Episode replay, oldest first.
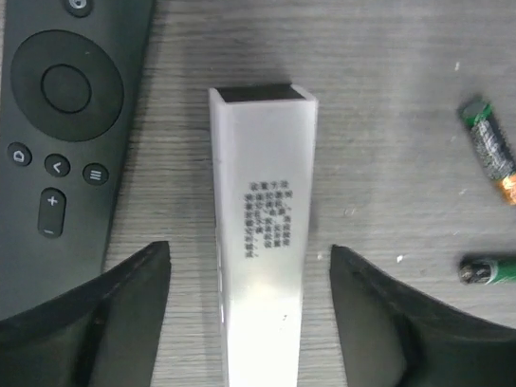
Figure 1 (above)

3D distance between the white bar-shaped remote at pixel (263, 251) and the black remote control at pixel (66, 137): 2.8 inches
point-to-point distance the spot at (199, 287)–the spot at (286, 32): 4.2 inches
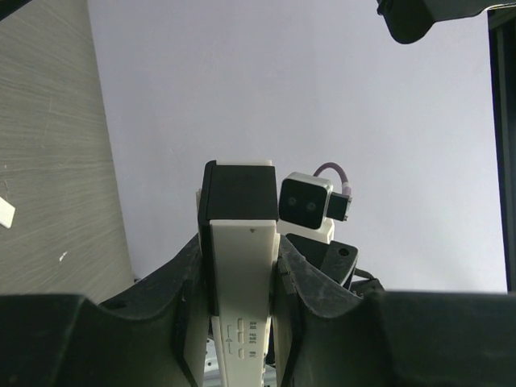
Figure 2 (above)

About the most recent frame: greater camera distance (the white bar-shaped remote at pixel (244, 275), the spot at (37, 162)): the spot at (37, 162)
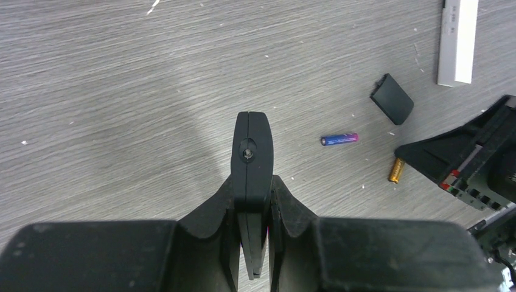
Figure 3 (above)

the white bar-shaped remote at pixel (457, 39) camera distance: 12.8 inches
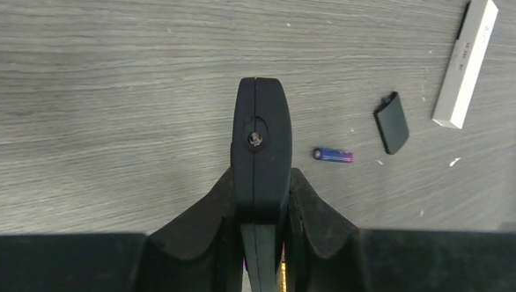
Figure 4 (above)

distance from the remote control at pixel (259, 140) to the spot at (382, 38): 12.1 inches
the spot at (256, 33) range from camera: 10.6 inches
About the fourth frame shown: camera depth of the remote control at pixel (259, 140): 3.5 inches
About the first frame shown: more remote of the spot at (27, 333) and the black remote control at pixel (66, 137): the black remote control at pixel (66, 137)
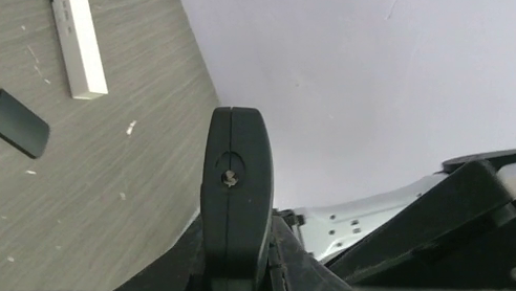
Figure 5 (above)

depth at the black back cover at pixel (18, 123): 14.8 inches
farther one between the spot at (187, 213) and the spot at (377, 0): the spot at (377, 0)
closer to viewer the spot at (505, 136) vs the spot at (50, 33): the spot at (50, 33)
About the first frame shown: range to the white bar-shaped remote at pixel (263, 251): 5.3 inches
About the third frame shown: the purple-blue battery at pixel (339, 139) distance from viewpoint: 11.5 inches
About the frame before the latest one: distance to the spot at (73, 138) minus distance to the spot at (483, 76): -11.4 inches
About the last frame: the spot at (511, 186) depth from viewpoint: 7.9 inches
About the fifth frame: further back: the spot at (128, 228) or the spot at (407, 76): the spot at (407, 76)
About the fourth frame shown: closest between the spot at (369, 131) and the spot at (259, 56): the spot at (259, 56)
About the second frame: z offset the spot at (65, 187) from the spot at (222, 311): 16.9 inches
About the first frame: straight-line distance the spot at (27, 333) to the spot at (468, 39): 5.8 inches
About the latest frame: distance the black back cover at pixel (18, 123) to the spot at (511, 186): 14.3 inches
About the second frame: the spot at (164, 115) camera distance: 31.8 inches
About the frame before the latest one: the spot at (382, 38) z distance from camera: 14.0 inches
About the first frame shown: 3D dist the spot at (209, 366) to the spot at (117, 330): 4.4 inches
